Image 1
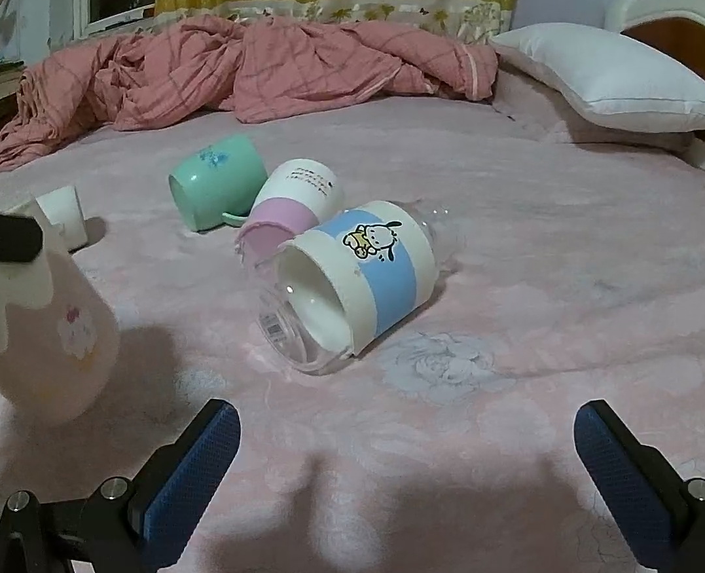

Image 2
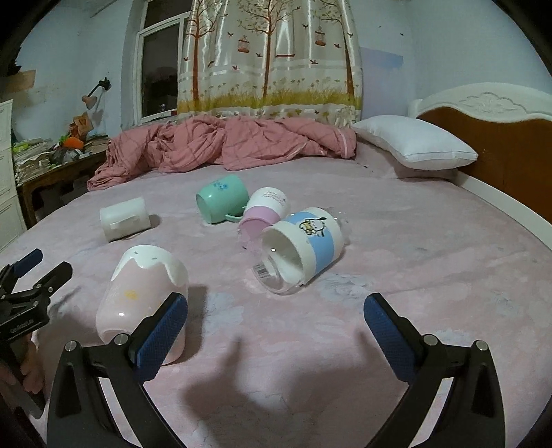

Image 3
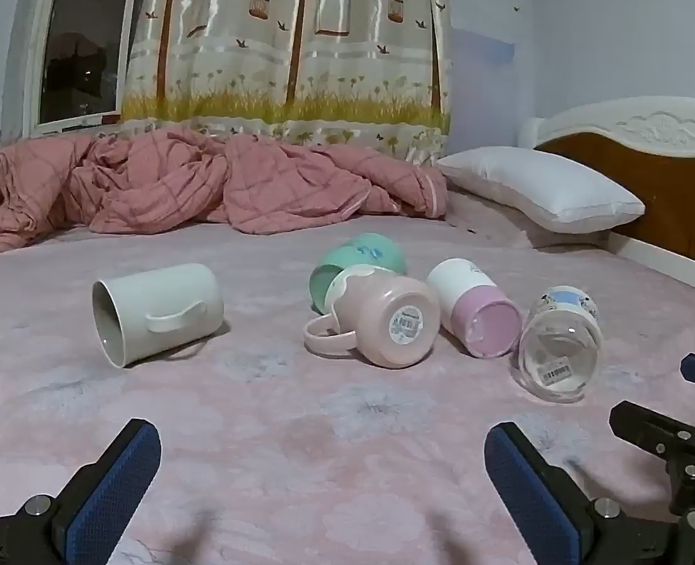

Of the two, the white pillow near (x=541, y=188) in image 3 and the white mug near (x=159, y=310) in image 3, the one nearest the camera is the white mug.
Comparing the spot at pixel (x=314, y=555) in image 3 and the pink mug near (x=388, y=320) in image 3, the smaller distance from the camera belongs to the spot at pixel (x=314, y=555) in image 3.
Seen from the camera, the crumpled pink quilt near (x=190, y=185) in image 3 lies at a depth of 93.3cm.
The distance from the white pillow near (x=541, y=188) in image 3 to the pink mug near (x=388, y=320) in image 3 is 76.9cm.
